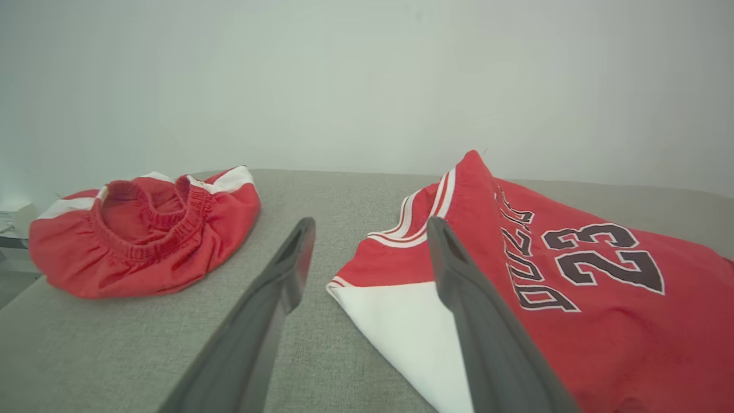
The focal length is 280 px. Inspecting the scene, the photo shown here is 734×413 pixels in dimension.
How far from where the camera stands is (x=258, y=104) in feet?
1.837

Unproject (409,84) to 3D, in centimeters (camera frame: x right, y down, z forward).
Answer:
(8.1, -26.7, 54.6)

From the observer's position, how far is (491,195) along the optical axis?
0.823ft

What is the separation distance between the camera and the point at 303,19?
19.43 inches

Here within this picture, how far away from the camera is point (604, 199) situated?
1.329ft

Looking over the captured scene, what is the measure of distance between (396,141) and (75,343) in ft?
1.830

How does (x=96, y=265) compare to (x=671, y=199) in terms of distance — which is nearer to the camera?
(x=96, y=265)

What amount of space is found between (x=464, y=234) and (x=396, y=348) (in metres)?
0.106

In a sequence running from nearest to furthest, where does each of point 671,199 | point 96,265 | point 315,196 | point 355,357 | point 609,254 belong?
1. point 355,357
2. point 96,265
3. point 609,254
4. point 315,196
5. point 671,199

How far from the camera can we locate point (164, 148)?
0.598 metres

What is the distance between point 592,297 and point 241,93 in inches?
24.96

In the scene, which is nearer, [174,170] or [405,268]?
[405,268]

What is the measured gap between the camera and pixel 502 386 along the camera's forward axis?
2.25 inches

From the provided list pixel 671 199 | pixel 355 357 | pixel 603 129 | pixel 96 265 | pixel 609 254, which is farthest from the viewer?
pixel 603 129

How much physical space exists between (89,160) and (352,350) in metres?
0.795

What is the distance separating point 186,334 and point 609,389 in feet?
0.922

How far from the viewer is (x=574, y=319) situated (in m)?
0.198

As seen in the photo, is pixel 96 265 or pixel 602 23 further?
pixel 602 23

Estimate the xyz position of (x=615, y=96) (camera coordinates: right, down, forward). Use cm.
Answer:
(51.5, -25.6, 55.7)

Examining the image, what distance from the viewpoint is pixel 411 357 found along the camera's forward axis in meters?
0.179

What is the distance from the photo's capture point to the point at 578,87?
549 millimetres

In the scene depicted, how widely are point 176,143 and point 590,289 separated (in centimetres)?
74.3

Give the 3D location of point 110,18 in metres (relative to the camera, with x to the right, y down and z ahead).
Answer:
(-0.488, -0.377, 0.482)
